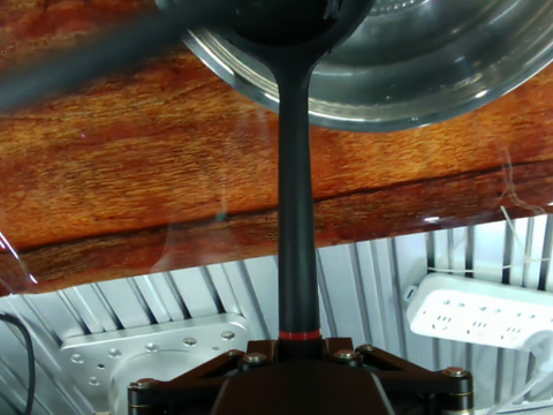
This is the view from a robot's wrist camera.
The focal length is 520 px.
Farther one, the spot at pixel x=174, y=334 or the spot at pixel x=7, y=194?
the spot at pixel x=174, y=334
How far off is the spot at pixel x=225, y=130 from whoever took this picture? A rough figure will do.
about 0.46 m
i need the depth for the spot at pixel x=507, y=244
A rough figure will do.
about 0.54 m
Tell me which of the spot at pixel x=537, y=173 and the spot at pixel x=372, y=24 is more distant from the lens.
the spot at pixel x=537, y=173
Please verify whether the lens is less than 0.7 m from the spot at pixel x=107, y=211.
yes
